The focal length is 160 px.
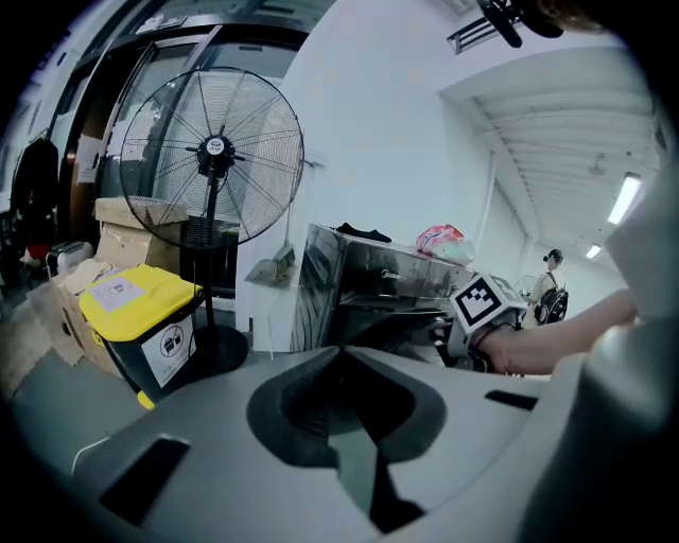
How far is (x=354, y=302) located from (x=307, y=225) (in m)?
0.753

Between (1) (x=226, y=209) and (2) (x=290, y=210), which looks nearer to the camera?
(1) (x=226, y=209)

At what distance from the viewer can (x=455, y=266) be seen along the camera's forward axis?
390 mm

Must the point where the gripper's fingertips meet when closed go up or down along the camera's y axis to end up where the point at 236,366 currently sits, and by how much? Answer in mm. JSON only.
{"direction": "down", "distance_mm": 498}

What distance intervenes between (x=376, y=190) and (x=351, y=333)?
3.254 feet

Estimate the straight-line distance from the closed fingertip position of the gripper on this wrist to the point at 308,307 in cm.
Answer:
42.8

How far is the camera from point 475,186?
4.459 feet

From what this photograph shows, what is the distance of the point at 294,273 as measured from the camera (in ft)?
2.911

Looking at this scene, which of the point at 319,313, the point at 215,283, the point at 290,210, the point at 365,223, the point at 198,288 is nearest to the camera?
the point at 319,313

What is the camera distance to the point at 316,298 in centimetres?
42.6

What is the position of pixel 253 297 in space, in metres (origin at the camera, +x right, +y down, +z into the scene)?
(-0.483, 0.143, 0.812)

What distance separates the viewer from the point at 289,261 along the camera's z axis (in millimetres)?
895

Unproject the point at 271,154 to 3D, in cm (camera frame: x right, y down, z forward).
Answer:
(-37.6, -63.3, 71.0)

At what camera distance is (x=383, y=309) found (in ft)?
1.133

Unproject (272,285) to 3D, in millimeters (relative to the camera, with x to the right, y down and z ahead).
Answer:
(-354, 74, 786)

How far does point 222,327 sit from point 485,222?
2.885m

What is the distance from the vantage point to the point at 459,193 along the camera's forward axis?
4.256 ft

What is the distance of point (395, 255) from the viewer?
12.34 inches

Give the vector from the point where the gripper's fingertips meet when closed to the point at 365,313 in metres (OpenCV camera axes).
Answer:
(0.045, 0.037, 0.225)

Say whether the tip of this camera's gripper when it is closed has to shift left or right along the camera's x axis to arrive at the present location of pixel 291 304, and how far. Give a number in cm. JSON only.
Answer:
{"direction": "left", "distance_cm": 28.4}

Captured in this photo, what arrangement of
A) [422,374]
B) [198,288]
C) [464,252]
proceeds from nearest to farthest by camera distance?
[422,374] < [464,252] < [198,288]

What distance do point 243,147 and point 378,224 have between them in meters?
0.932

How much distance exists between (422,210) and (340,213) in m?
0.723

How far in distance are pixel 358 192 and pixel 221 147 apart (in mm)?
791

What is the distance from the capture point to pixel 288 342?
94.2 cm

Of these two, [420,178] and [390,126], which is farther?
[420,178]

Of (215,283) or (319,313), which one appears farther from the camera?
(215,283)
